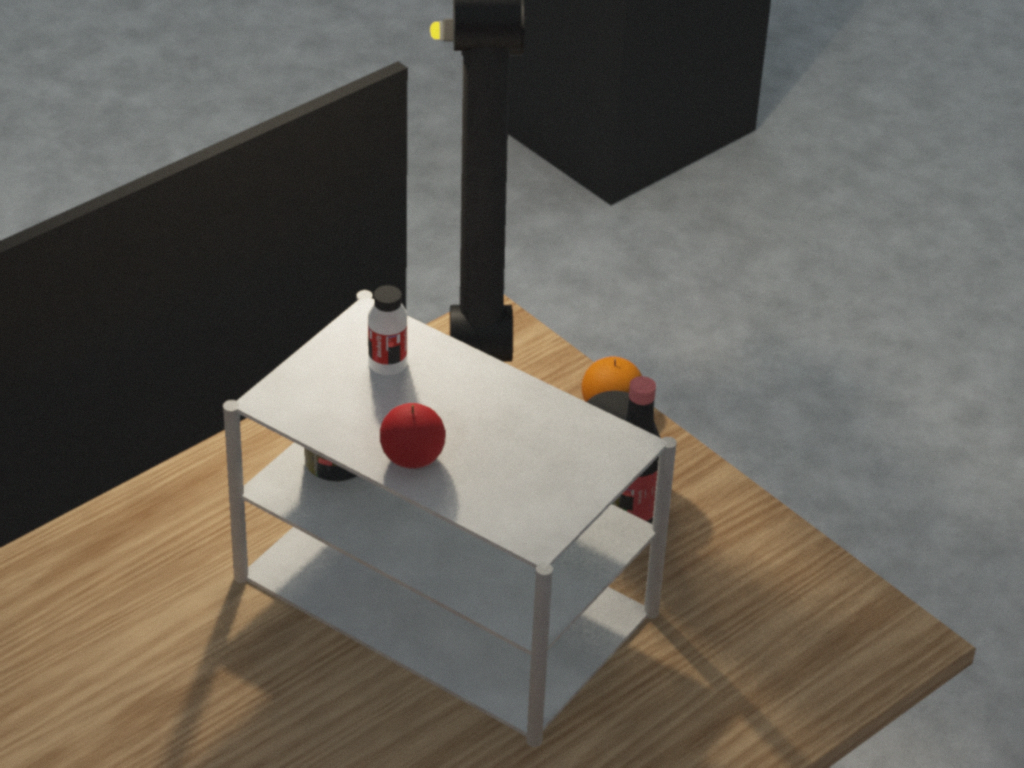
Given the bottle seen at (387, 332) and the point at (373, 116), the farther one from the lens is the point at (373, 116).
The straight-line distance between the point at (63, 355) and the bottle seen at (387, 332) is 0.58m.
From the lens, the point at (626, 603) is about 2.83m away.
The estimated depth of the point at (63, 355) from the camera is 3.07m.
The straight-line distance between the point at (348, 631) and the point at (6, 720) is 0.39m.
